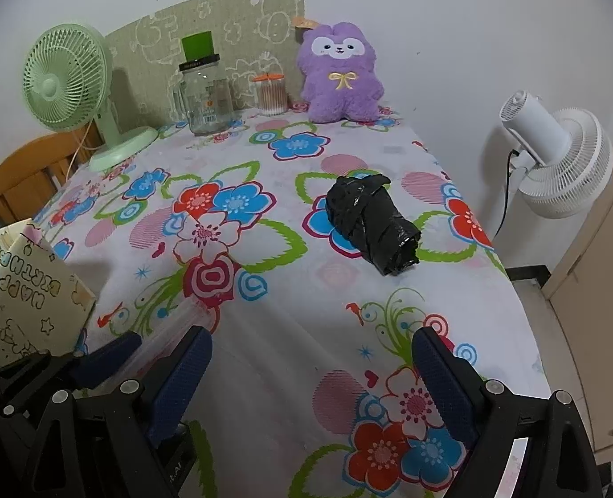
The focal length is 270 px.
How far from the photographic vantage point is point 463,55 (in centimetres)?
41.7

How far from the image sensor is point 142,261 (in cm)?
22.2

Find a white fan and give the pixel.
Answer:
(554, 150)

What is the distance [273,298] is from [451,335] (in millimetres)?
122

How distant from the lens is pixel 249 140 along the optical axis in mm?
390

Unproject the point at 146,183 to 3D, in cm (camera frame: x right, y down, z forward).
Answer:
(-22.7, -9.3, 33.3)

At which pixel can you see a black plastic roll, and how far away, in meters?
(371, 228), 0.189 meters

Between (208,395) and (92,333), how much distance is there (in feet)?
0.411

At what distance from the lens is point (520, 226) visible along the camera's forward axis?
769 mm

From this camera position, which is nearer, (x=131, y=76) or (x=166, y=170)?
(x=166, y=170)

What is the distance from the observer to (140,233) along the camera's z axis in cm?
25.3

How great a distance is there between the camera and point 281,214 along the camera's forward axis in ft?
0.817

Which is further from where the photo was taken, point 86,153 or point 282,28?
point 86,153

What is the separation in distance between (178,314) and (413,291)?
0.167 meters

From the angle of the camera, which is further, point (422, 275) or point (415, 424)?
point (422, 275)

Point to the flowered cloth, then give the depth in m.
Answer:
(278, 351), 0.157 m

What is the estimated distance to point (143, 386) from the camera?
6.8 centimetres

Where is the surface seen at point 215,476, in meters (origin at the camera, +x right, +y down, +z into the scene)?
(-0.049, 0.120, 0.103)

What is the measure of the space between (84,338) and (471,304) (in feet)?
0.995

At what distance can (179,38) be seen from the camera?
0.405m
